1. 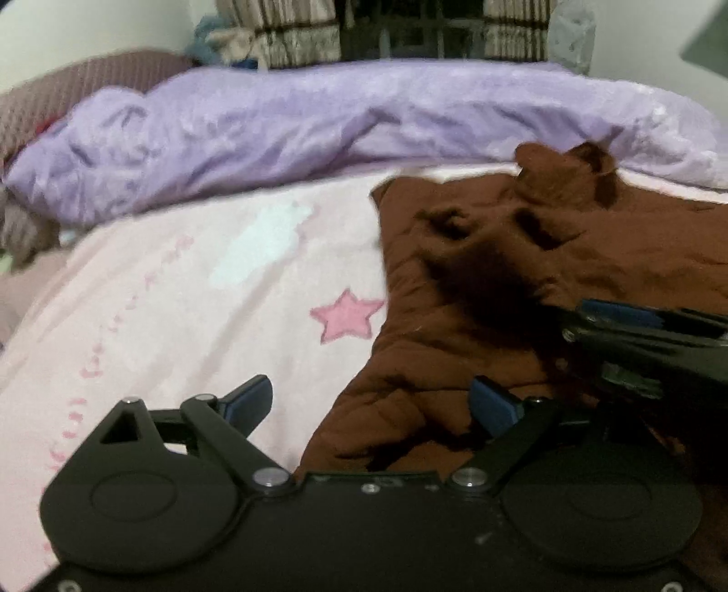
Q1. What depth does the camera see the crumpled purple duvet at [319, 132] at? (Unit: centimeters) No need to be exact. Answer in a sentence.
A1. That's 41 cm.

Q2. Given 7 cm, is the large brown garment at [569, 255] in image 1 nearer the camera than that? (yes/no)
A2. No

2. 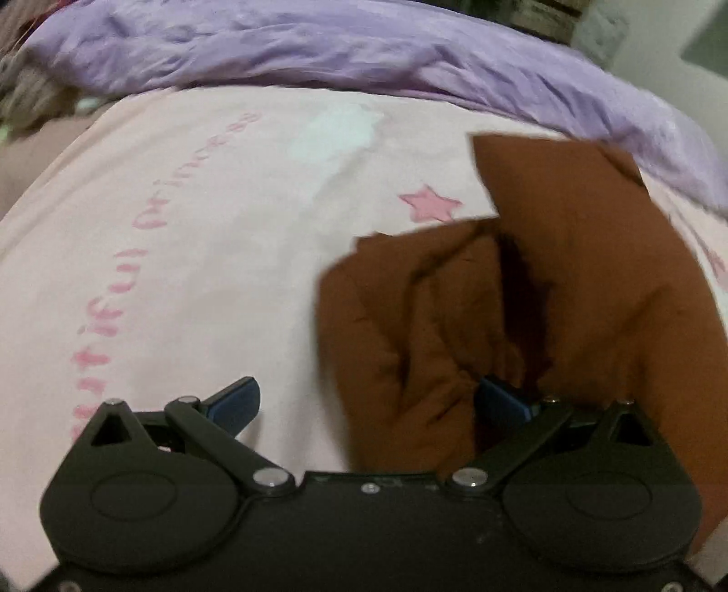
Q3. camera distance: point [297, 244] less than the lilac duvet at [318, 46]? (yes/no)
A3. Yes

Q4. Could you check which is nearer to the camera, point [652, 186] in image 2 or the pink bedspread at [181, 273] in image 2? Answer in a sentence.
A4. The pink bedspread at [181, 273] in image 2 is closest.

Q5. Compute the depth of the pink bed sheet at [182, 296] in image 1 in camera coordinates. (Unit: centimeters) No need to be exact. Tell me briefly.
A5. Maybe 28 cm.

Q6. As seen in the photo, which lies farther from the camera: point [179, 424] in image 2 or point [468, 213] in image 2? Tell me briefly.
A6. Point [468, 213] in image 2, by depth.

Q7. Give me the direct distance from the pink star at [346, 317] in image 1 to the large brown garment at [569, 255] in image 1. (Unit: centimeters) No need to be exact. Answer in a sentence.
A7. The distance is about 15 cm.

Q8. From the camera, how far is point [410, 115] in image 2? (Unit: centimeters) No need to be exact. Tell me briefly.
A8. Somewhere near 38 cm.

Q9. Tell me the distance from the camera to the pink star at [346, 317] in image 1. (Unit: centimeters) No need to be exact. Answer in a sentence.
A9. The pink star at [346, 317] in image 1 sits about 24 cm away.

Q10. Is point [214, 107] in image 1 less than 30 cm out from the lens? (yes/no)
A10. No

